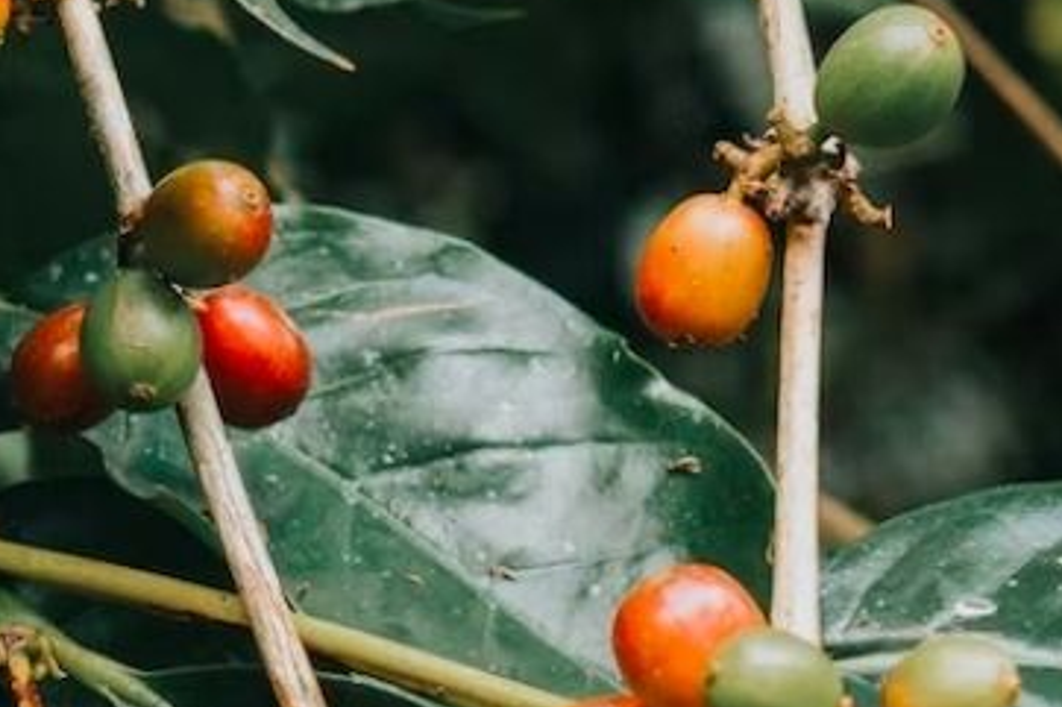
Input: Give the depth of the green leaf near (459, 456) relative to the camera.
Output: About 35.5 centimeters from the camera.
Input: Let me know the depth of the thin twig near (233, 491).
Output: The thin twig near (233, 491) sits about 32.6 centimeters away.
